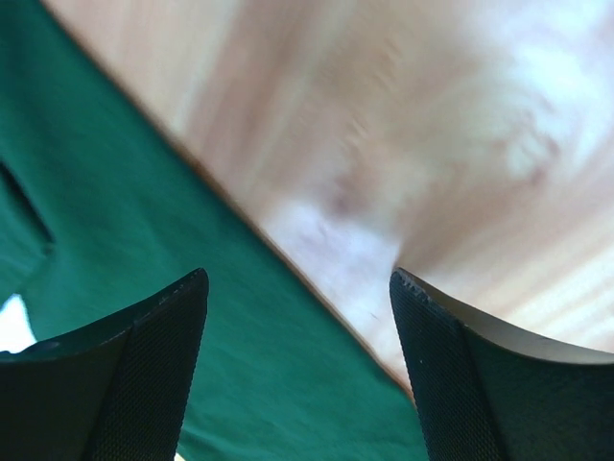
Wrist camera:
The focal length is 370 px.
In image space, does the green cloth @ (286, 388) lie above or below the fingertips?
Below.

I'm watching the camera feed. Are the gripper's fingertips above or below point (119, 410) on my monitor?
Above.

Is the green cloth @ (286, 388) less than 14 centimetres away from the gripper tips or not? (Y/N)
Y.

